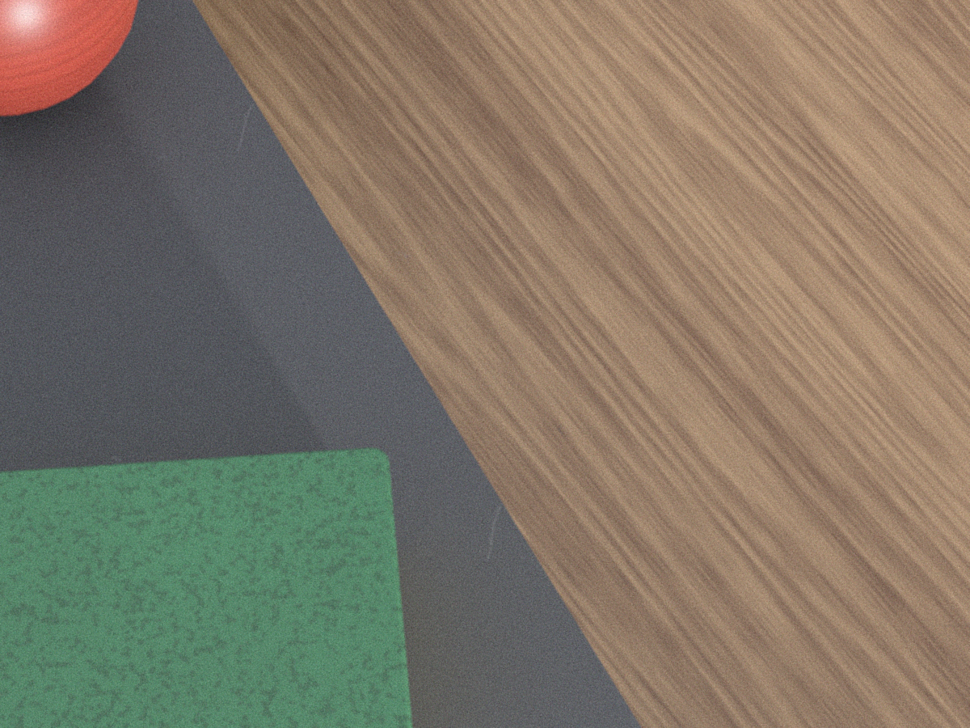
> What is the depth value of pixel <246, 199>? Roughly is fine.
33 inches
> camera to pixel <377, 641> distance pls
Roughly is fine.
29 inches
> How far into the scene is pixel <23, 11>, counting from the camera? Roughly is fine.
32 inches
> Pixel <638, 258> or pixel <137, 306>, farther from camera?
pixel <638, 258>
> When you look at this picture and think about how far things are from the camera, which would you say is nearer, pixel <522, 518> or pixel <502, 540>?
pixel <502, 540>
